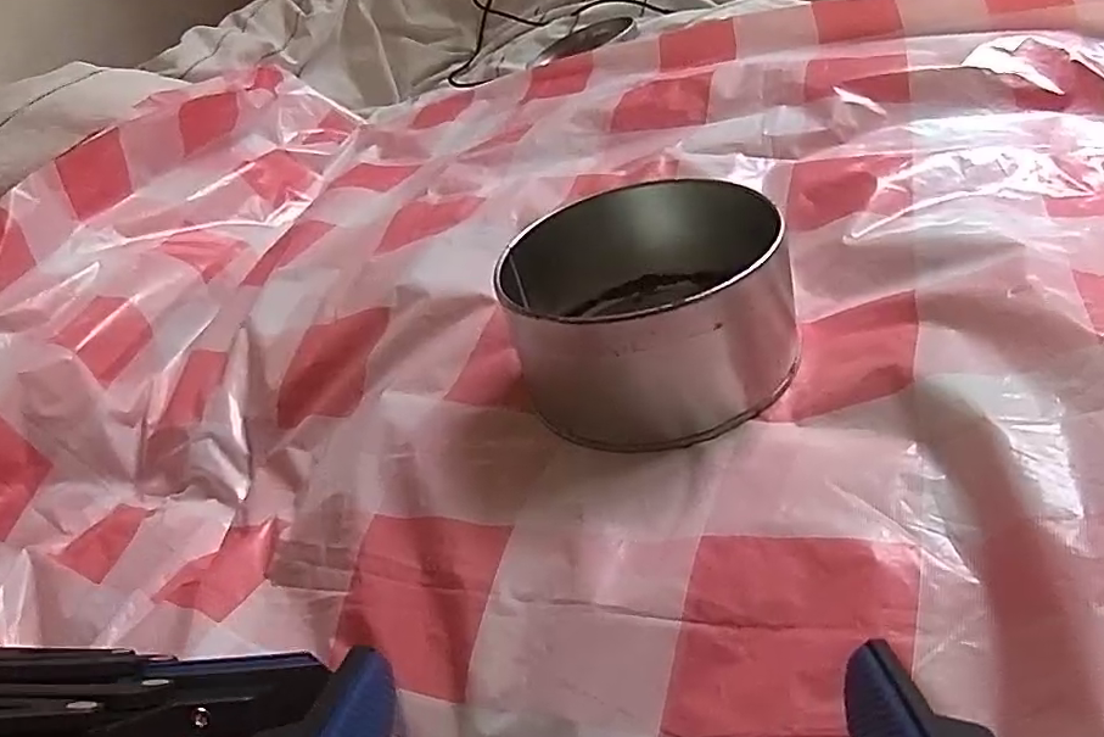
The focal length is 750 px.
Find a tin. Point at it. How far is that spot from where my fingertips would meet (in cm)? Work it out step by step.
Where the fingertips would meet: pixel (628, 674), depth: about 12.9 cm
Tin: pixel (666, 370), depth: about 21.7 cm
Forward = object depth - fingertip depth = 21.7 - 12.9 = 8.8 cm
Right of the fingertips: about 1.2 cm
Down from the fingertips: about -6.5 cm
Total distance = sqrt(forward^2 + right^2 + down^2) = sqrt(8.8^2 + 1.2^2 + (-6.5)^2) = 11.0 cm
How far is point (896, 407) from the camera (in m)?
0.207
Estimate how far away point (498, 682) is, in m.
0.191
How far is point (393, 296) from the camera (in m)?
0.325
